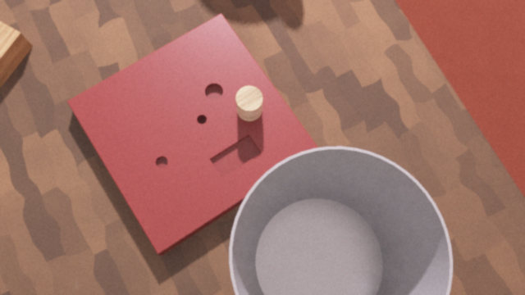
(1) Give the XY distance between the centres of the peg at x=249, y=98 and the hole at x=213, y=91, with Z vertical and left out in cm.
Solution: 3
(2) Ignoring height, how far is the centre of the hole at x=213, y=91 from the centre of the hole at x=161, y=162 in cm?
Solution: 6
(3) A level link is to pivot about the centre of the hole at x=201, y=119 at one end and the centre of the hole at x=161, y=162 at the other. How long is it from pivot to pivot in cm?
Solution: 4
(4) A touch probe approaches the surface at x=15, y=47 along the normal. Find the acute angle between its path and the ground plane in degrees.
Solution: 1
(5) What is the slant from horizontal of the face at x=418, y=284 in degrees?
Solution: 82
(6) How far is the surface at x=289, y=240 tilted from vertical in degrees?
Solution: 90
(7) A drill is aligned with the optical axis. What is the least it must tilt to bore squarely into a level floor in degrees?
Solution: 16
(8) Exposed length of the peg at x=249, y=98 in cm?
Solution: 2
